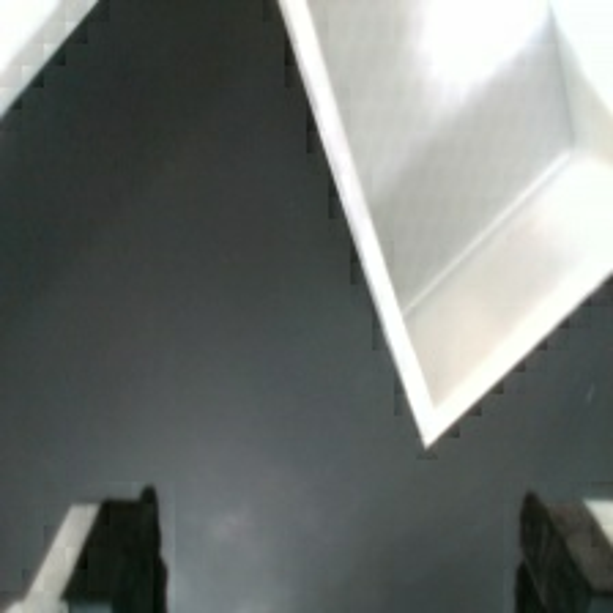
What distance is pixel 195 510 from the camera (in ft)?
0.58

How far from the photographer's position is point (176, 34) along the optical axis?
0.14 m

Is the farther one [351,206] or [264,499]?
[264,499]

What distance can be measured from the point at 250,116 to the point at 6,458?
0.385 feet

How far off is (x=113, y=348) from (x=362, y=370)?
9.4 cm

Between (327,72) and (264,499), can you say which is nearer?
(327,72)

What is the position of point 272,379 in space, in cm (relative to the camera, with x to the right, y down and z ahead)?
(-1.5, 1.7, 16.9)

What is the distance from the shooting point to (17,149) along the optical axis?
14.0 cm

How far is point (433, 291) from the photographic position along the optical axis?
16.5 centimetres

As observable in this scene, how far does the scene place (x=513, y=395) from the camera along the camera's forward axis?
0.603ft

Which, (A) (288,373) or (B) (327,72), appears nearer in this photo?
(B) (327,72)

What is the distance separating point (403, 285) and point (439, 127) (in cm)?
3.5

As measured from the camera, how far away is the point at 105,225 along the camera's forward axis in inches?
5.85

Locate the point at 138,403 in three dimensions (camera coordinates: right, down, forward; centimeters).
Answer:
(-6.5, 2.2, 16.4)

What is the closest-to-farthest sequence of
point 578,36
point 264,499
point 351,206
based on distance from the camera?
point 351,206
point 578,36
point 264,499

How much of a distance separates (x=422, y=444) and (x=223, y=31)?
12.1 centimetres

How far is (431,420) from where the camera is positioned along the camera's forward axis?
130 millimetres

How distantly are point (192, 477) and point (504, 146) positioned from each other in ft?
0.46

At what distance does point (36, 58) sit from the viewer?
135 mm

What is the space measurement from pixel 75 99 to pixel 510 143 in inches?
5.86

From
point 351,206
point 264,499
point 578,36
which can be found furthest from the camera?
point 264,499

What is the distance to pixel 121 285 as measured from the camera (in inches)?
6.06

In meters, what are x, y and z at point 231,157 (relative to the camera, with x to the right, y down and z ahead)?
(-0.027, -0.028, 0.149)
